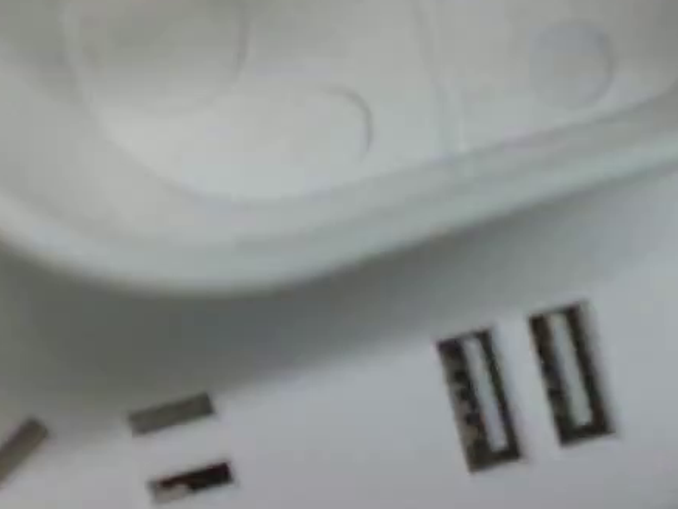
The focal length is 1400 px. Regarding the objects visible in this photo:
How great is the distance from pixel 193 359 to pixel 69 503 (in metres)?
0.02

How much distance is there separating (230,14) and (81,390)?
37 mm

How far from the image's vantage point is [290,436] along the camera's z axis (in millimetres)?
132

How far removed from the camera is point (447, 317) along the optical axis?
131mm

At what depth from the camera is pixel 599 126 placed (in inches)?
5.09

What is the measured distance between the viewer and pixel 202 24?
130 millimetres

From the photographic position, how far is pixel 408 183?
127 millimetres

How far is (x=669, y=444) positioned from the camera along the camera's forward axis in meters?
0.13

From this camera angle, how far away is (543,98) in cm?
13.1

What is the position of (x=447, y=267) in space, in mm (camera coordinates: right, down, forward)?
(10, 1, 131)

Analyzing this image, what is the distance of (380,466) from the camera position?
132 millimetres

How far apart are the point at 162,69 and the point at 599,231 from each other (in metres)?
0.04

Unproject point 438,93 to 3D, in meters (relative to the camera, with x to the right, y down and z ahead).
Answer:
(0.009, -0.015, 0.131)

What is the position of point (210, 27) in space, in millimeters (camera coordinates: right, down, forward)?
(-12, -21, 130)

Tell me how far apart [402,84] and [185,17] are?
0.02 metres

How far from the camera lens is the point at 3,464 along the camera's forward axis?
13.2 cm
